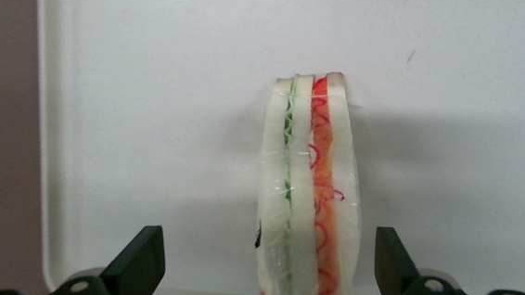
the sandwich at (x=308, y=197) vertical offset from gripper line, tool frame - Up 0.6 inches
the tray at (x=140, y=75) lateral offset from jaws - Left 3.7 inches
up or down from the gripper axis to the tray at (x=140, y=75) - Up
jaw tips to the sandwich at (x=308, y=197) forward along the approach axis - 0.3 inches
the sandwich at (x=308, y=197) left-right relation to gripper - Right
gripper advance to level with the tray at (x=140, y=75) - 3.6 inches
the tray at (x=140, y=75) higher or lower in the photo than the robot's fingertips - Higher
